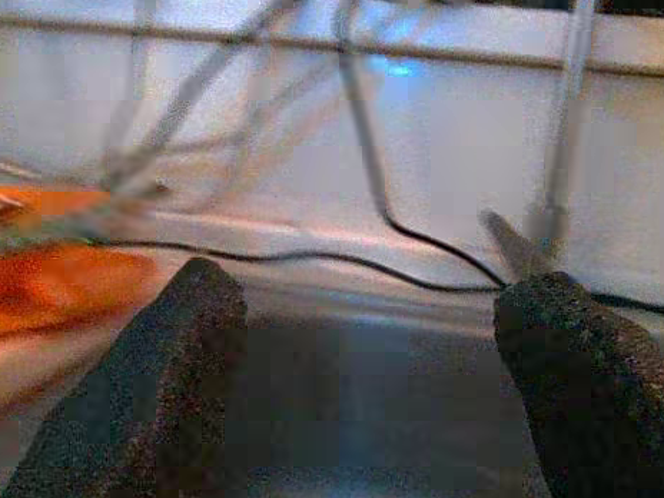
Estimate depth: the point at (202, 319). 0.08 m
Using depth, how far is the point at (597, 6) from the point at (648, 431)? 0.42 m
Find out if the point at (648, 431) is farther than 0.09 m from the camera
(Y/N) N
